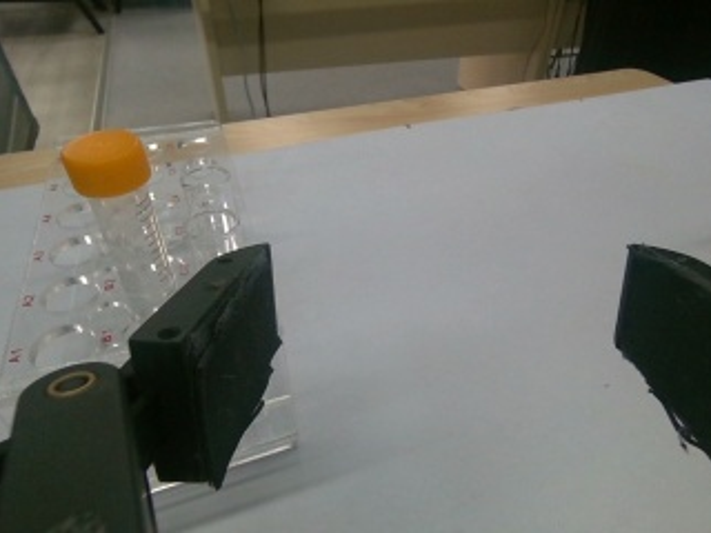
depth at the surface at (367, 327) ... 249 millimeters
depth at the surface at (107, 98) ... 2176 millimeters
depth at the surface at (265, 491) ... 186 millimeters
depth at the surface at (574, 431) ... 201 millimeters
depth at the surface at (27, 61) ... 2526 millimeters
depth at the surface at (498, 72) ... 1881 millimeters
